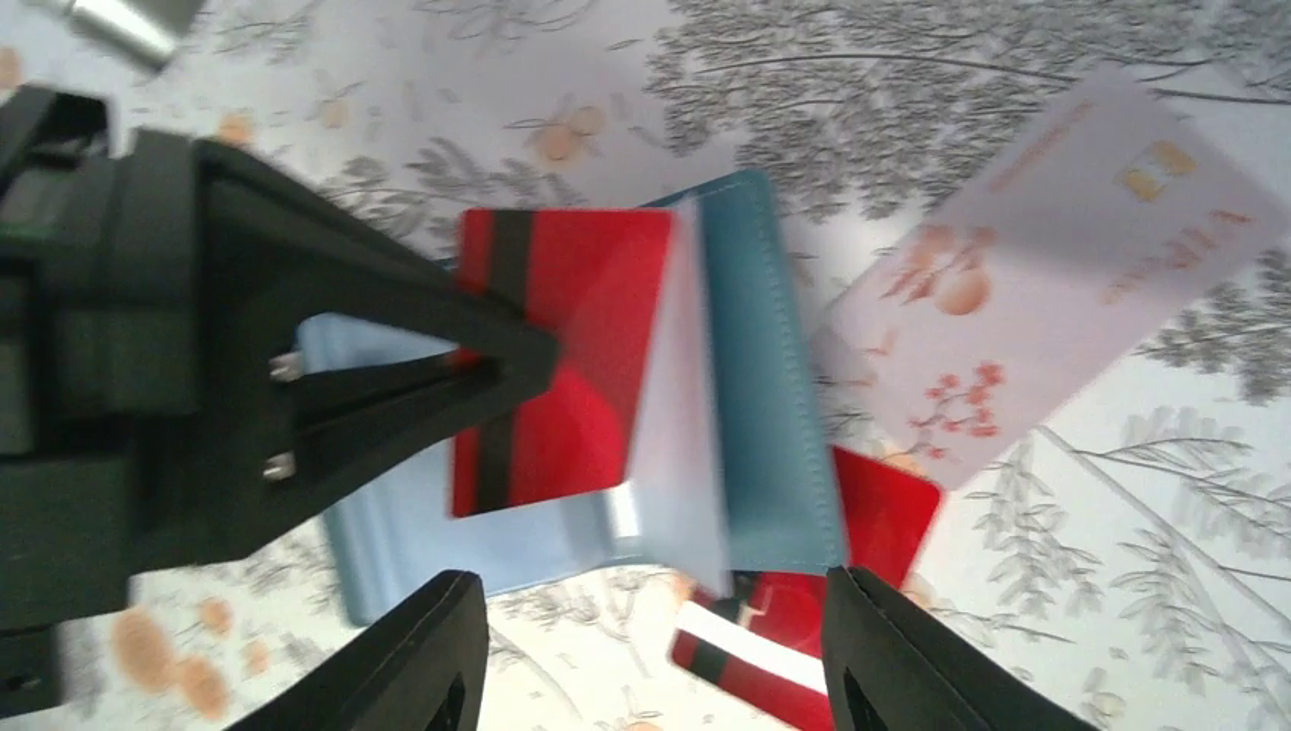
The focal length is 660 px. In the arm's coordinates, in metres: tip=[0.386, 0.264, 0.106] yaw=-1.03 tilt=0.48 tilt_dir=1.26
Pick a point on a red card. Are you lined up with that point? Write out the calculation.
Red card: at (567, 265)
Going straight down, the gripper lands at: (769, 471)
Gap right in the image ≈ -0.040 m
Gap up in the image ≈ 0.053 m
Image right, in the arm's axes = (cos(yaw), sin(yaw)) = (cos(-1.03), sin(-1.03)) = (0.515, -0.857)
Image up, in the arm's axes = (-sin(yaw), cos(yaw)) = (0.857, 0.515)
Move = gap right * image right + gap up * image up = -0.040 * (0.515, -0.857) + 0.053 * (0.857, 0.515) = (0.025, 0.062) m
New position = tip + move = (0.386, 0.264) + (0.025, 0.062) = (0.411, 0.326) m
Distance to move = sqrt(0.025^2 + 0.062^2) = 0.067 m
Lined up (within 0.02 m)? 0.067 >= 0.02, so no
